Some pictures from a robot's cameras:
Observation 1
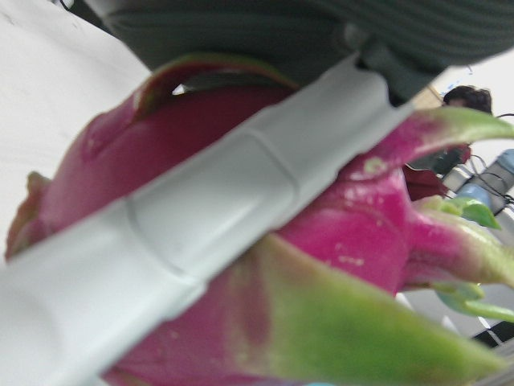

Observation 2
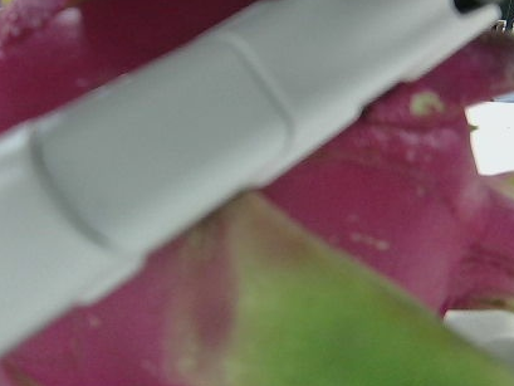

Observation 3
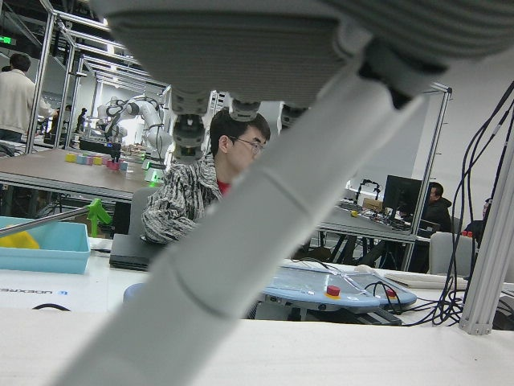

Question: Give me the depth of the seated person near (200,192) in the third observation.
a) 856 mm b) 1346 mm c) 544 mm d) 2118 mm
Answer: b)

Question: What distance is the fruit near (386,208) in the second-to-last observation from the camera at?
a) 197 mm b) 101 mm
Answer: b)

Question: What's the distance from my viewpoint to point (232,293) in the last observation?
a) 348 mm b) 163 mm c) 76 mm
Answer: c)

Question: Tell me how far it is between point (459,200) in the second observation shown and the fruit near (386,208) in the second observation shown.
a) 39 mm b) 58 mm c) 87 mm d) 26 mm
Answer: a)

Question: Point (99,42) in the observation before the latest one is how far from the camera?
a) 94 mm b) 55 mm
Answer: a)

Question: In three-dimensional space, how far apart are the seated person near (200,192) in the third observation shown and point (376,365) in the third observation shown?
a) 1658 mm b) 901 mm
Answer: b)

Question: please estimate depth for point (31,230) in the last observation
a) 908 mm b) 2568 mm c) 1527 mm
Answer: a)

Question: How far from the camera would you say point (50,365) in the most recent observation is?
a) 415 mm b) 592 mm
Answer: a)

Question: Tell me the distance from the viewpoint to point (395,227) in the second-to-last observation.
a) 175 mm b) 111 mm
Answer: b)

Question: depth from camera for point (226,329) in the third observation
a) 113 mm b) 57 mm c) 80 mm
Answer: c)

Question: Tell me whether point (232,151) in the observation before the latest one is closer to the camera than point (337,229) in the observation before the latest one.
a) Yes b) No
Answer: a)

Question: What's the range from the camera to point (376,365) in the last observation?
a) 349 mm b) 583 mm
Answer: b)

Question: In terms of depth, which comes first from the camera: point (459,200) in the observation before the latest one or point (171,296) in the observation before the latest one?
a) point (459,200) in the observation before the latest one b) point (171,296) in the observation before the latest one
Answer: b)

